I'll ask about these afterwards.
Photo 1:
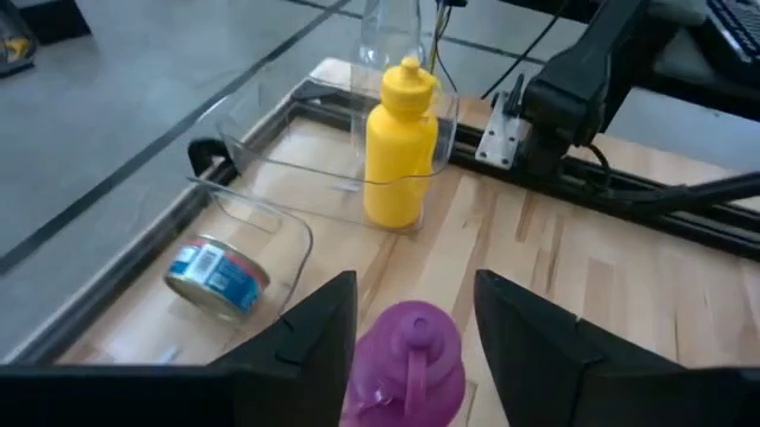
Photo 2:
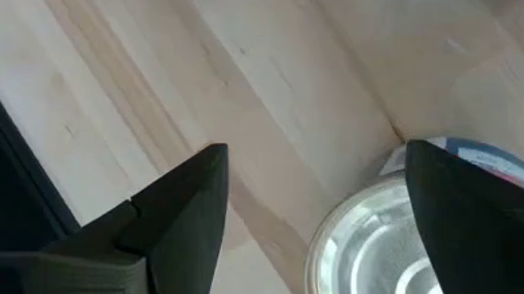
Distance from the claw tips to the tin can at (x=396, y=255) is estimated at 4 centimetres.
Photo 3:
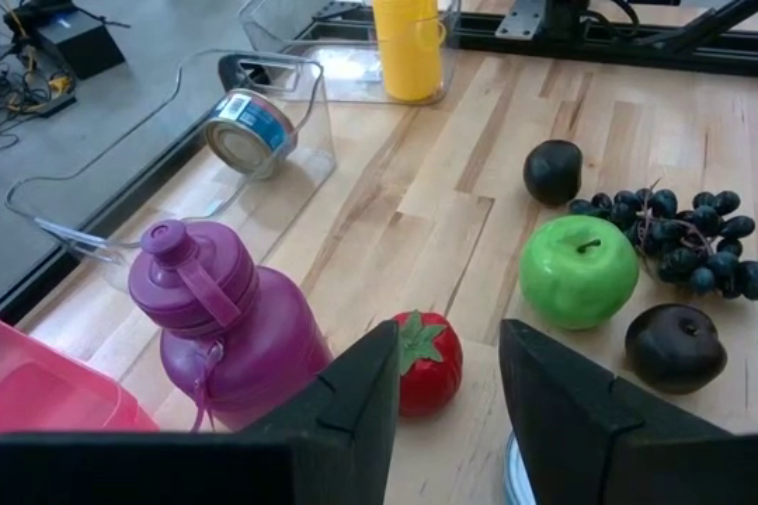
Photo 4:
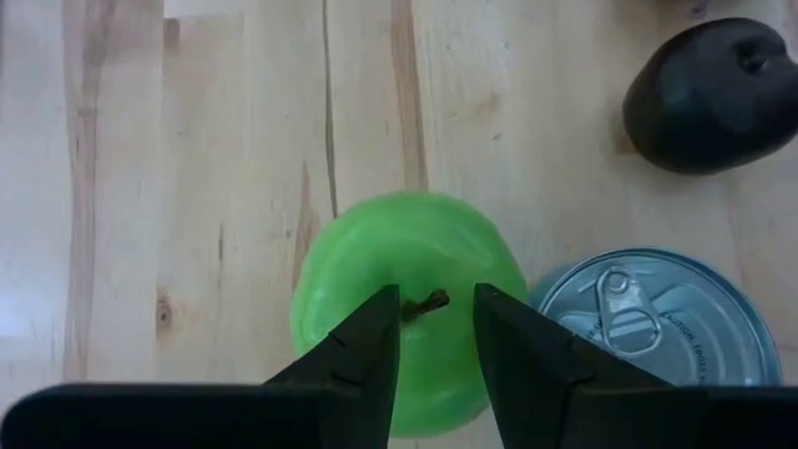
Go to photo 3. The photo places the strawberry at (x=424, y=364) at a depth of 27 centimetres.
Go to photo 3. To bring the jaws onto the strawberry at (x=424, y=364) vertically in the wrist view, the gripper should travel 10 centimetres down.
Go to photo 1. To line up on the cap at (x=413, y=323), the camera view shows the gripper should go down.
